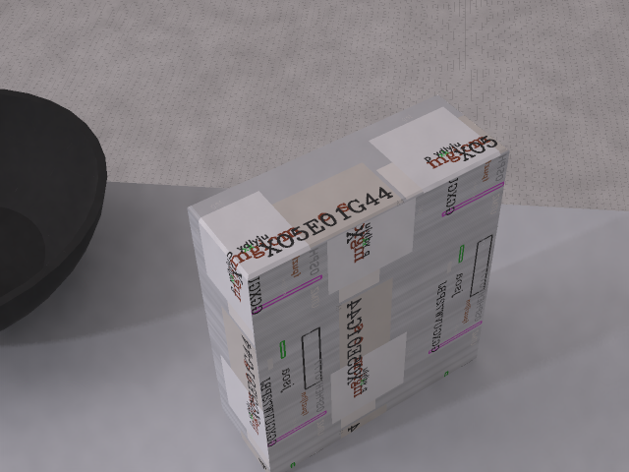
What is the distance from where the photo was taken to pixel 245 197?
0.723 feet

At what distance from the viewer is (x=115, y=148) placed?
1492 millimetres

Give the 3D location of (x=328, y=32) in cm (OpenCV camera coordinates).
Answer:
(2.6, -37.6, 170.9)

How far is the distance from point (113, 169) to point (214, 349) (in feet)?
4.08

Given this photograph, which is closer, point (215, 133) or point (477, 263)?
point (477, 263)

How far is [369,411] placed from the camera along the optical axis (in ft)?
0.89

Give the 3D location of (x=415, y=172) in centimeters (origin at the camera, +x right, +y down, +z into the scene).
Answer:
(2.5, -1.5, 22.5)

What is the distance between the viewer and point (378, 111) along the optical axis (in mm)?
1541

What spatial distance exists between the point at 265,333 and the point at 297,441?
53 millimetres

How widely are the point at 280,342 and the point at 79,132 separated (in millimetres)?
137

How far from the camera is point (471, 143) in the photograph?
0.23m

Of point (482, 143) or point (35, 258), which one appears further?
point (35, 258)

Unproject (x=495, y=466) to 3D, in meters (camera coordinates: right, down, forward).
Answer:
(0.052, 0.066, 0.265)

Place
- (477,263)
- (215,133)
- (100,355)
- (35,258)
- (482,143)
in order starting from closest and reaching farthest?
1. (482,143)
2. (477,263)
3. (100,355)
4. (35,258)
5. (215,133)

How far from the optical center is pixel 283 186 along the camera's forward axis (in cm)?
22.3

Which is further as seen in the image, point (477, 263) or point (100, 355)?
point (100, 355)

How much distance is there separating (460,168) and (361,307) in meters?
0.04

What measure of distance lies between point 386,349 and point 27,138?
0.543ft

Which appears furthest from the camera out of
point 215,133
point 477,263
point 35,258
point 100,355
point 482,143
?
point 215,133

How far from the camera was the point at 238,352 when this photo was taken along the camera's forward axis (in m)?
0.23

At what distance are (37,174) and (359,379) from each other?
15.4cm

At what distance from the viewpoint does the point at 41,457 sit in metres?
0.27

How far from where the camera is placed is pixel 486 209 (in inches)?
9.50
